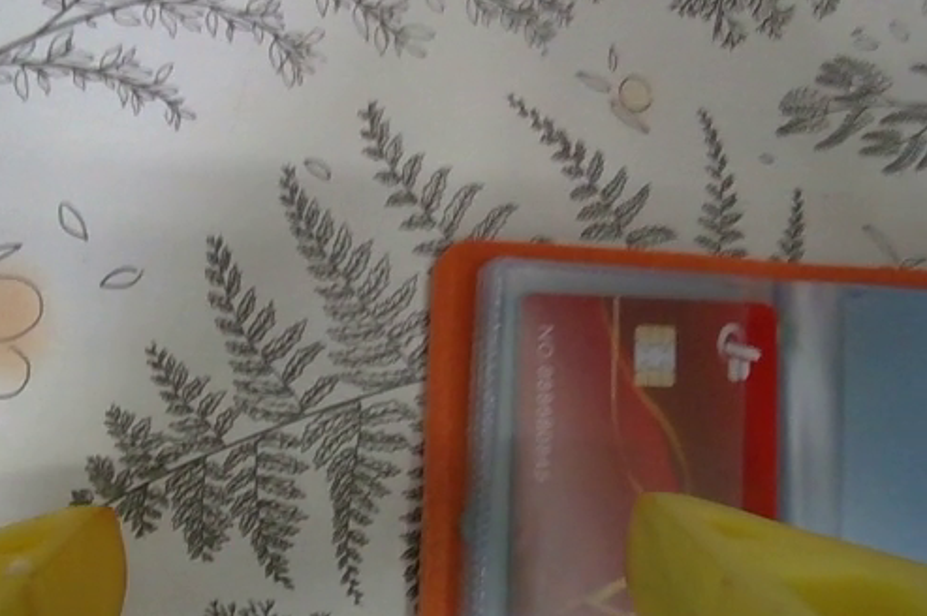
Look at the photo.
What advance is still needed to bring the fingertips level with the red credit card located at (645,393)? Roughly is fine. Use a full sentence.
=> Along the tool axis, the red credit card located at (645,393) sits beyond the tool tip by 4 cm.
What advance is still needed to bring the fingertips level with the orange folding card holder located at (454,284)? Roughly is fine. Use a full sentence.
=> Along the tool axis, the orange folding card holder located at (454,284) sits beyond the tool tip by 5 cm.
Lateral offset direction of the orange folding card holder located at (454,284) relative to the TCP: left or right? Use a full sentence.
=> The side of the gripper that the orange folding card holder located at (454,284) is on is the right.
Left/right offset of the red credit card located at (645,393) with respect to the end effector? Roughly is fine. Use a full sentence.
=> The side-to-side move that centers the gripper on the red credit card located at (645,393) is 5 cm right.
